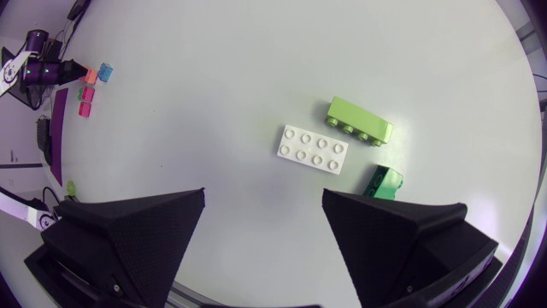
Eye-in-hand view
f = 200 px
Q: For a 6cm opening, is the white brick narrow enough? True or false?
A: True
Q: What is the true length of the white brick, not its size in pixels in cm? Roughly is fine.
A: Approx. 6cm
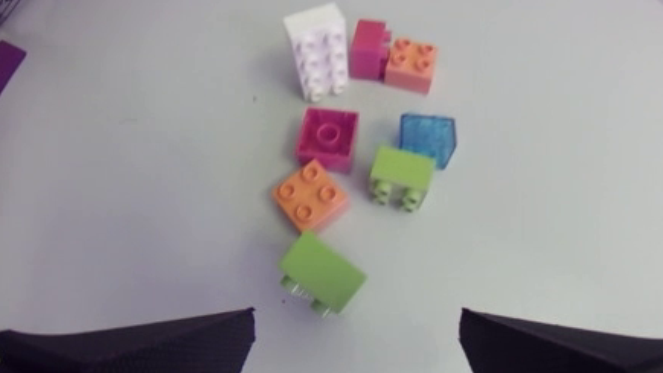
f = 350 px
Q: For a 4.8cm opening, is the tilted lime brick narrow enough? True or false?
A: True
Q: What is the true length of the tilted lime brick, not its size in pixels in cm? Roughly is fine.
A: Approx. 3cm
